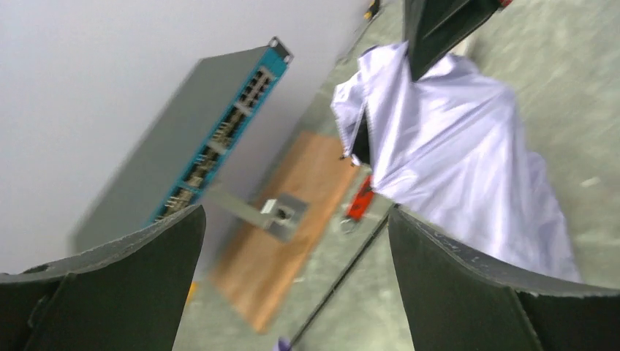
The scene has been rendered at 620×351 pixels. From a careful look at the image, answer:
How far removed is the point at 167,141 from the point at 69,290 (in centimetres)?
49.7

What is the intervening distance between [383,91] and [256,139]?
0.573 m

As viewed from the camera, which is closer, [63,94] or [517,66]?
[63,94]

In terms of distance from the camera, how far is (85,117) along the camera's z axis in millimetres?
569

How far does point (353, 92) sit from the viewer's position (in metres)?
0.302

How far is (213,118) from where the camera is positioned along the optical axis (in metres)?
0.444

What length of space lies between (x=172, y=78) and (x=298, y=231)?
0.411 meters

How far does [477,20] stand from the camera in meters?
0.257

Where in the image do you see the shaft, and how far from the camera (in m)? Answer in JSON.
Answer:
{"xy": [340, 280], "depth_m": 0.584}

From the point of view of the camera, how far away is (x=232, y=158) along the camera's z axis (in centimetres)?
77.8

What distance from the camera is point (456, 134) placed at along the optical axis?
28.6 cm

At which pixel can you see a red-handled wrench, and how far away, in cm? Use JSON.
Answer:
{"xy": [359, 201], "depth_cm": 62.6}

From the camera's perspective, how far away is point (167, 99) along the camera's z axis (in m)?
0.649

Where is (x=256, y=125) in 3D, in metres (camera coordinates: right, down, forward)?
(-0.133, -0.132, 0.802)

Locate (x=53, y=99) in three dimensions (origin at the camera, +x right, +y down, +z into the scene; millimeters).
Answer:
(-437, -134, 534)

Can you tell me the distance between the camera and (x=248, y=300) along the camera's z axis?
0.656 m

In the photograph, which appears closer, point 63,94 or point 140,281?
point 140,281

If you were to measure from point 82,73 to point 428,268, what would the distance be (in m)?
0.663
